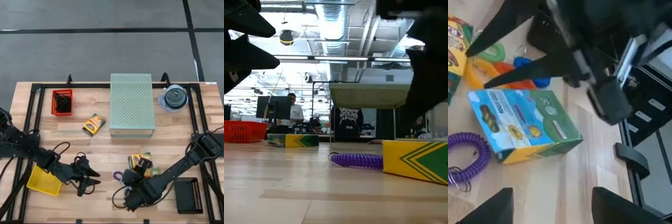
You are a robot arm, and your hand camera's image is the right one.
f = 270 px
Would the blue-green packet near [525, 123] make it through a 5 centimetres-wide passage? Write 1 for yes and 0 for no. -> 0
